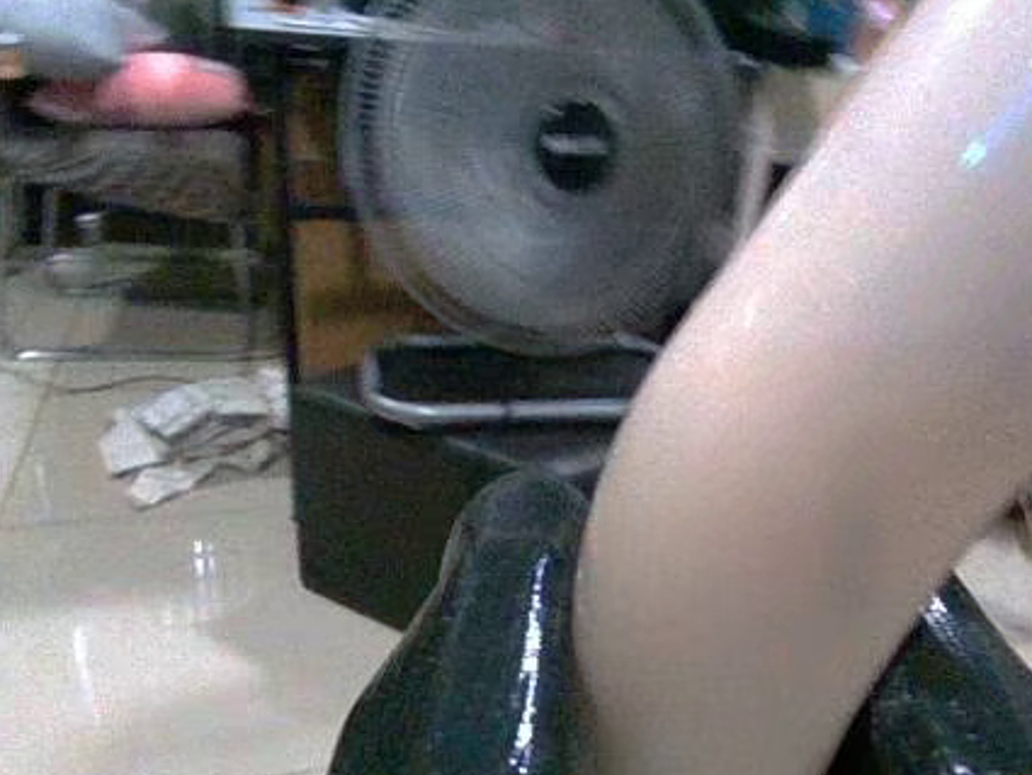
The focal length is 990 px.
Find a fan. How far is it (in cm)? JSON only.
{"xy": [540, 108], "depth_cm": 96.3}
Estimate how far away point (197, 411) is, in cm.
139.0
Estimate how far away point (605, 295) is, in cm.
106.0
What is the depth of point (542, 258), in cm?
101.3
